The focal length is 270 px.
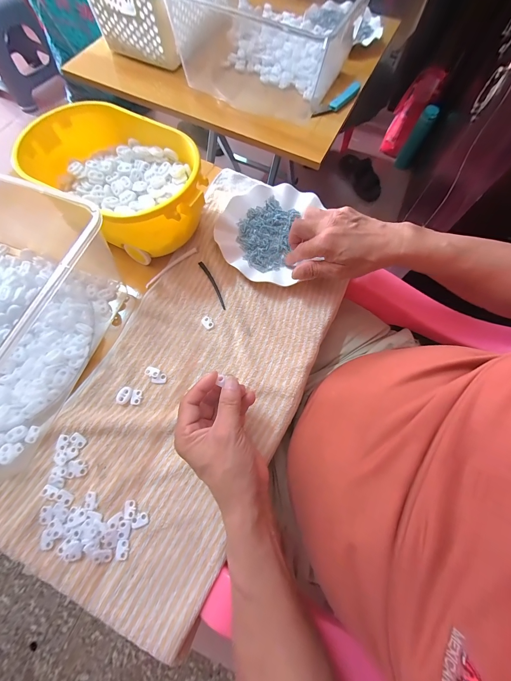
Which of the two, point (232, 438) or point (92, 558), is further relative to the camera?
point (92, 558)

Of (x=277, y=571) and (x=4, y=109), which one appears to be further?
(x=4, y=109)

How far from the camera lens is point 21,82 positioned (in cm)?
123.2

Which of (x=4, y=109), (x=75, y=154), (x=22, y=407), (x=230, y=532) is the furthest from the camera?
(x=4, y=109)

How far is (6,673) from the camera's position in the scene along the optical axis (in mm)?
620

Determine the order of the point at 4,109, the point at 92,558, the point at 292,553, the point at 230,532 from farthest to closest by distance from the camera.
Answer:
the point at 4,109
the point at 292,553
the point at 92,558
the point at 230,532

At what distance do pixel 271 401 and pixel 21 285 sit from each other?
0.358m

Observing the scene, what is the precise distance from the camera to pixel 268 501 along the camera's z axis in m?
0.264

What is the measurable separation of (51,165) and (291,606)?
0.604 metres

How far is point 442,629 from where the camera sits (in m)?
0.158

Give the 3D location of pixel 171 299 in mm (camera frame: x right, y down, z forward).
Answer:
(-122, -59, 388)

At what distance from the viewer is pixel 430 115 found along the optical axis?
3.441ft

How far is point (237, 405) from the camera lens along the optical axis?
26.9 centimetres

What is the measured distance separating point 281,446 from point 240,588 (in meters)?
0.166

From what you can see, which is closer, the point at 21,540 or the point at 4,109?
the point at 21,540

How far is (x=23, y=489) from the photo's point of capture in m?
0.305

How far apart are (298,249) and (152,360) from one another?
0.248m

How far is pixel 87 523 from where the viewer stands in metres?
0.288

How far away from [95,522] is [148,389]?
0.492 ft

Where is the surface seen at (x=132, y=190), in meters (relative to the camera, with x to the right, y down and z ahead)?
(-0.179, -0.218, 0.386)

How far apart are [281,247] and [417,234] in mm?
182

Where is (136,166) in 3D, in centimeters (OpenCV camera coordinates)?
(-17.6, -25.7, 39.4)

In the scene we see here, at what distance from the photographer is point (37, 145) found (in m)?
0.364
